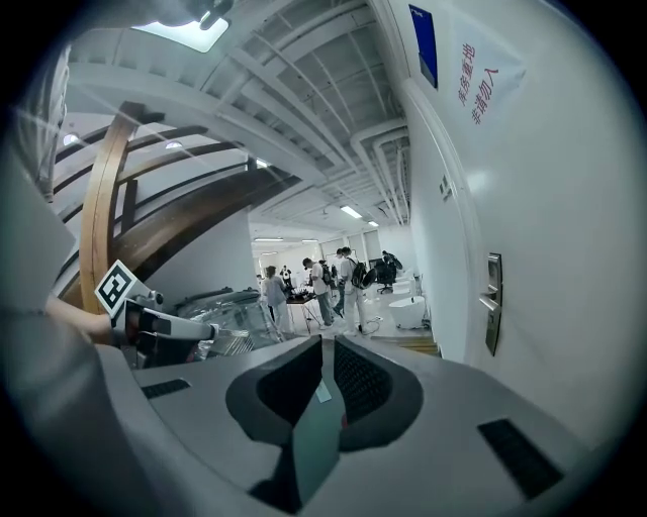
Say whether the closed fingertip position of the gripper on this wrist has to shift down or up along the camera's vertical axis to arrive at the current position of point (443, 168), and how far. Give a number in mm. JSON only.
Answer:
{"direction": "up", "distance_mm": 508}

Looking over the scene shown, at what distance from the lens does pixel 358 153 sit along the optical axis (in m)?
1.37

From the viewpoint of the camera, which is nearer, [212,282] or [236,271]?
[212,282]

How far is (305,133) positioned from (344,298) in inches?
102.92

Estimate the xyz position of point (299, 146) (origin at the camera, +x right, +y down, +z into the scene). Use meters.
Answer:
(-0.330, -1.373, 1.567)

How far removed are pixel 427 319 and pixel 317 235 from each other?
3.51 metres

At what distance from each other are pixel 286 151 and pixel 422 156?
123.4 centimetres

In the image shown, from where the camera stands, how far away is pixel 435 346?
1.59 metres

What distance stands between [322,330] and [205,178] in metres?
3.65

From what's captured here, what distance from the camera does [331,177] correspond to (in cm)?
201.7

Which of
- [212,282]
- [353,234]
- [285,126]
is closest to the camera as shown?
[285,126]

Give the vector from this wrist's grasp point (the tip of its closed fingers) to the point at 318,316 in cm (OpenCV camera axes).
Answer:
(-20.4, 136.7, 366.0)

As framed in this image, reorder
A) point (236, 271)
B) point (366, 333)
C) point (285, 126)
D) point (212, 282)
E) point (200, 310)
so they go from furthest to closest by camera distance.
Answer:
point (366, 333) > point (236, 271) > point (212, 282) > point (285, 126) > point (200, 310)

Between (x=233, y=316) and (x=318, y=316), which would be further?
(x=318, y=316)

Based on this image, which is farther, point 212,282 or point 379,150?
point 212,282

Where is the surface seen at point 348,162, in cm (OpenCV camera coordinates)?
(23.8, -112.6, 154.6)

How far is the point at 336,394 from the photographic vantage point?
1.18 m

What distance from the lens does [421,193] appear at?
1511 mm

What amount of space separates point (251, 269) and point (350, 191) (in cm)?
248.2

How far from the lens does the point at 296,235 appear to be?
14.097ft

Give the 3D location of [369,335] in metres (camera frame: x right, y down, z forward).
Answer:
(0.784, 1.390, 2.621)

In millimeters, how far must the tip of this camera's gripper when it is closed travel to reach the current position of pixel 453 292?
1148

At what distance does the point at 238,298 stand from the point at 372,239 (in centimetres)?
454.9

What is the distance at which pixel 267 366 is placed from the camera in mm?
63

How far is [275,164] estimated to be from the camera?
4.811 feet

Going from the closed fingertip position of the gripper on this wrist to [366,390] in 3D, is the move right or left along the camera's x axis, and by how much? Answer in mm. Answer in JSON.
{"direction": "right", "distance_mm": 27}

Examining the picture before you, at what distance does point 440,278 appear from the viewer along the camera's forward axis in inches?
52.27
